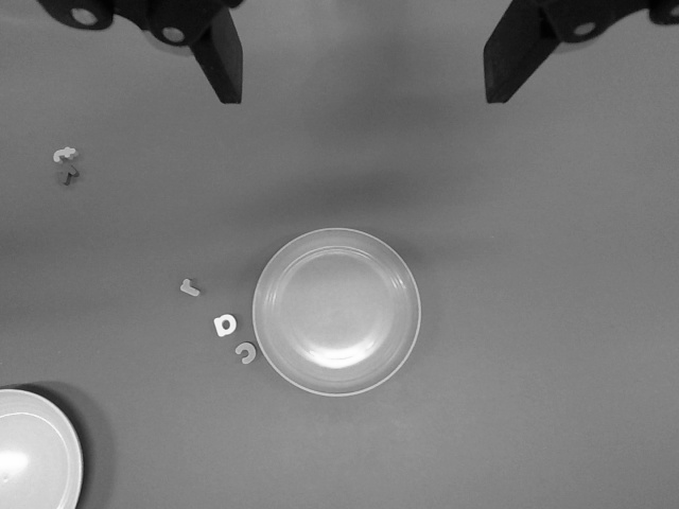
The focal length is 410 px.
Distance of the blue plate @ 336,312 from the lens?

501 millimetres.

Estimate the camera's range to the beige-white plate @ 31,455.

476 millimetres.

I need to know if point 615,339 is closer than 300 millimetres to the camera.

No.

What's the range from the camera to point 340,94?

578 millimetres.

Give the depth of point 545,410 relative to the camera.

474 millimetres.

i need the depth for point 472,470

461 millimetres.

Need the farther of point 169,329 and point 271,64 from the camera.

Point 271,64.

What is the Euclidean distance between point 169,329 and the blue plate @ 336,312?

209 millimetres.

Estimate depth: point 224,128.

570 millimetres.

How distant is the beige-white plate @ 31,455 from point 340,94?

592 millimetres.

